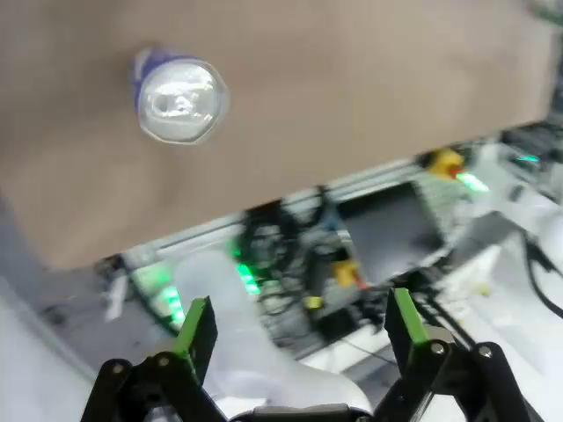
The depth offset of the point at x=66, y=277 relative to the point at x=513, y=186 is 56 centimetres.
The distance of the point at x=66, y=277 from the point at x=435, y=135 is about 159 centimetres.
Along the camera's viewing axis, the point at x=435, y=135 is 49 centimetres out.
In this image, the depth of the point at x=64, y=13 is roughly 19 centimetres.
The 3D distance between the point at x=76, y=132 and the point at x=64, y=13 comes to 12 centimetres.
From where the picture was taken, the point at x=76, y=132 is about 25 centimetres away.
Checking the point at x=339, y=239 against the point at x=54, y=147, the one with less depth is the point at x=54, y=147.
